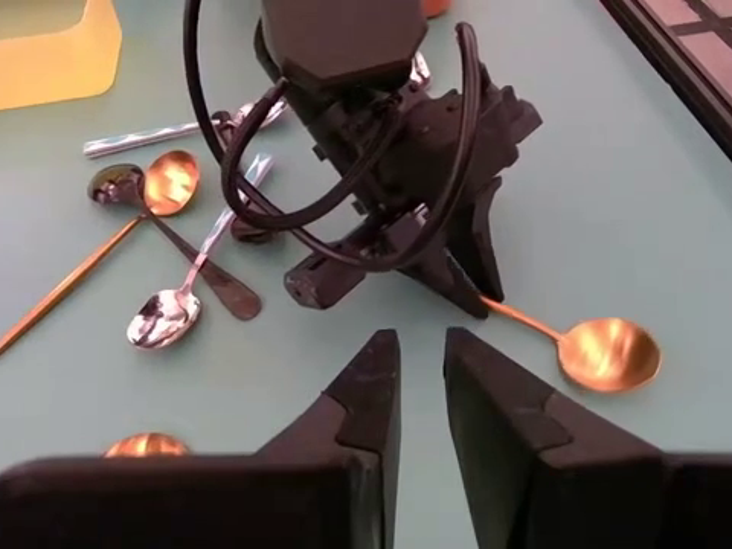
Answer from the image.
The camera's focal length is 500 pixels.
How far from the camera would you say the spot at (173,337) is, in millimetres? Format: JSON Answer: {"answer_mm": 301}
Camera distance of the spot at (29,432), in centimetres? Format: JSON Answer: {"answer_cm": 28.6}
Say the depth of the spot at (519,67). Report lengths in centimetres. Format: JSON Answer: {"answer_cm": 45.0}
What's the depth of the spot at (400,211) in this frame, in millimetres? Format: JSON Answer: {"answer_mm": 263}
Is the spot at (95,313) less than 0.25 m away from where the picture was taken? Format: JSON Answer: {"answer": false}
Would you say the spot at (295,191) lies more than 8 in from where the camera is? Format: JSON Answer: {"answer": true}
